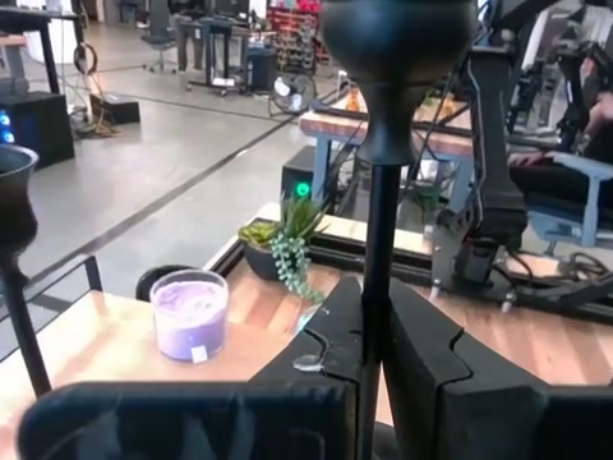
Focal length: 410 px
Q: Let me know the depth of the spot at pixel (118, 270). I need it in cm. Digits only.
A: 212
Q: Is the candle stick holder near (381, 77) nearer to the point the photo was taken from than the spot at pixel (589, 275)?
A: Yes
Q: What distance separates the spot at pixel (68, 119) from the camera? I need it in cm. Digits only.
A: 332
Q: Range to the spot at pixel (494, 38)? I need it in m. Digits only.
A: 0.61
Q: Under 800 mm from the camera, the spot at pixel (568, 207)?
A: No
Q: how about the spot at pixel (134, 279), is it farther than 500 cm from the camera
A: No
